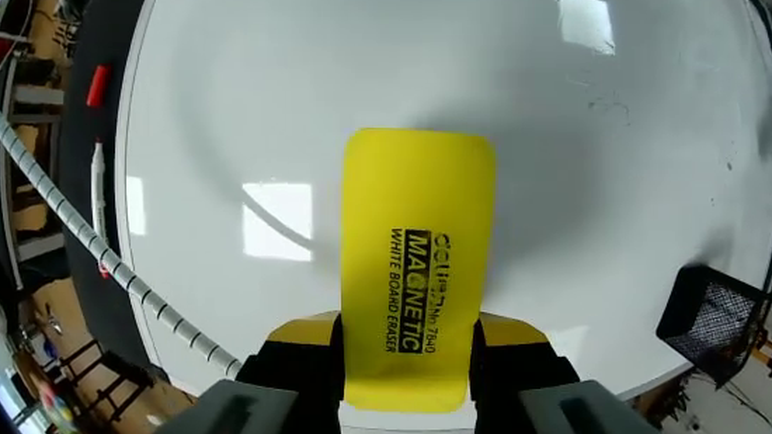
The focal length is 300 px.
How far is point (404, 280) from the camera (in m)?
0.09
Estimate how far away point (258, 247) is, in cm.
15.8
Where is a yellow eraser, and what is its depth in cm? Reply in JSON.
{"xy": [417, 212], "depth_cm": 8.7}
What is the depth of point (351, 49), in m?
0.15
